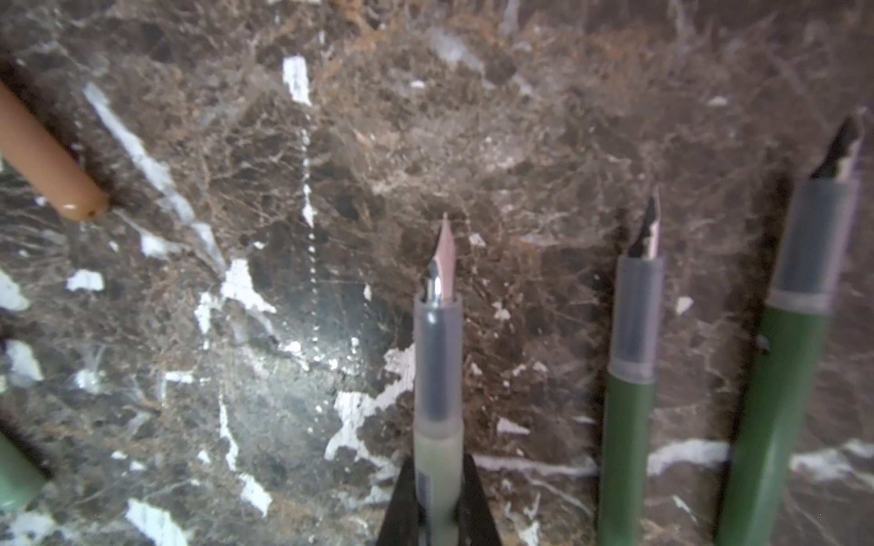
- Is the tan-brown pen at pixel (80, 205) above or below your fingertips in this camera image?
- above
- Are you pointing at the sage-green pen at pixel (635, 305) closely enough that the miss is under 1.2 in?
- no
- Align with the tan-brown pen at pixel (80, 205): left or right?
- left
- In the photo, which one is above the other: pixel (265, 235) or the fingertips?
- pixel (265, 235)
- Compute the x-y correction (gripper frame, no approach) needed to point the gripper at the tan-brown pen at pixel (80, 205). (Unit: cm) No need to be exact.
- 9 cm to the left / 7 cm up
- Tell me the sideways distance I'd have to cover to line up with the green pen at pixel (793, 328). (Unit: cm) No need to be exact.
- 9 cm to the right
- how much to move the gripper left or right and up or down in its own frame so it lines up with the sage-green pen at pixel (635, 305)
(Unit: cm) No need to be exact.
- 5 cm to the right / 5 cm up
